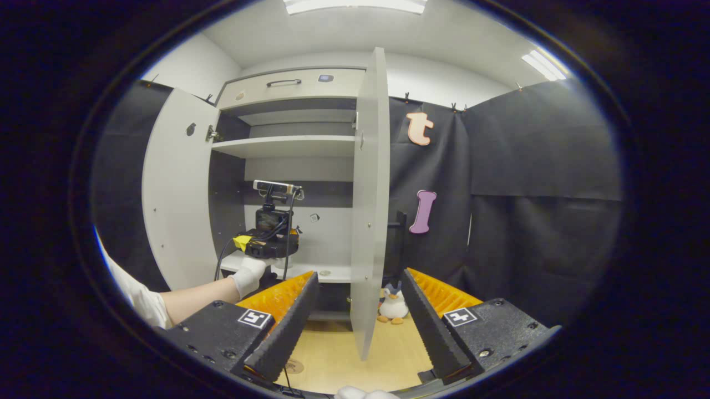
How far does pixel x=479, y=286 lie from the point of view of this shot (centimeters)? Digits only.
86.6
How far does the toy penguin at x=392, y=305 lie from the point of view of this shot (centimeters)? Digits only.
65.6
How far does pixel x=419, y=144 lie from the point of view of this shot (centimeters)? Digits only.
103.9
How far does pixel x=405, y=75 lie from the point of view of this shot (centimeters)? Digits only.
100.2
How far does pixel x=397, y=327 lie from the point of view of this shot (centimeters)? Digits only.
61.8
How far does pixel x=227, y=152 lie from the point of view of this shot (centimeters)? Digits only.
48.2
